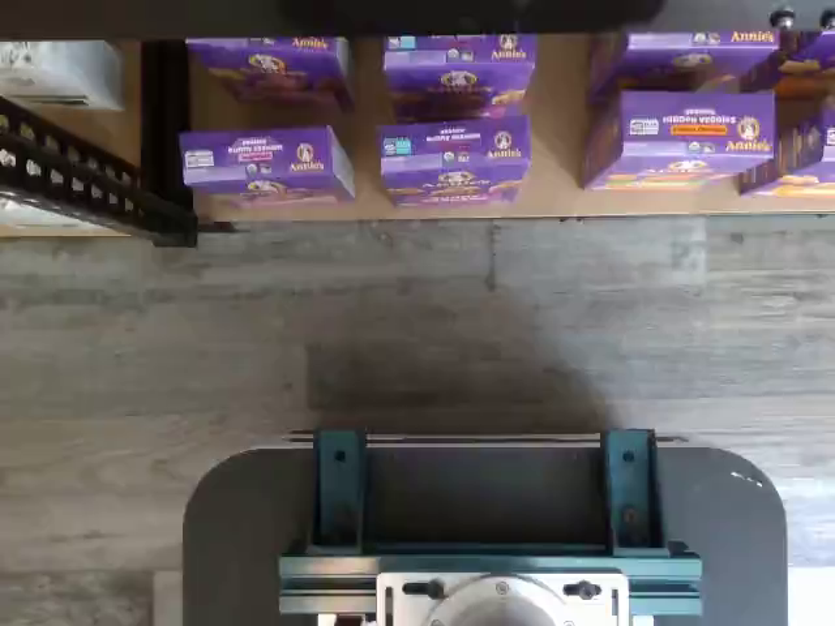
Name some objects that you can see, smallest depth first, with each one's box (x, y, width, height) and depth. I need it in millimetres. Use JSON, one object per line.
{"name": "black metal shelf frame", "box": [0, 42, 197, 204], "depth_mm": 630}
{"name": "purple snack box", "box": [584, 91, 191, 99], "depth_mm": 715}
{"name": "purple snack box", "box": [378, 116, 153, 89], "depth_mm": 723}
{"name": "purple snack box", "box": [180, 127, 175, 76], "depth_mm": 727}
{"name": "purple snack box", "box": [384, 34, 152, 89], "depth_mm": 754}
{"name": "purple snack box", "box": [738, 102, 97, 96], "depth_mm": 758}
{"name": "purple snack box", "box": [588, 30, 191, 70], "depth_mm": 761}
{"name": "purple snack box", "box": [187, 37, 164, 71], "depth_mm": 808}

